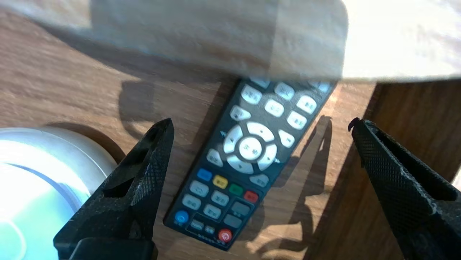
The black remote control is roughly 5 cm across.
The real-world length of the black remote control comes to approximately 11 cm.
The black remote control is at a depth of 13 cm.
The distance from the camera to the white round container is 10 cm.
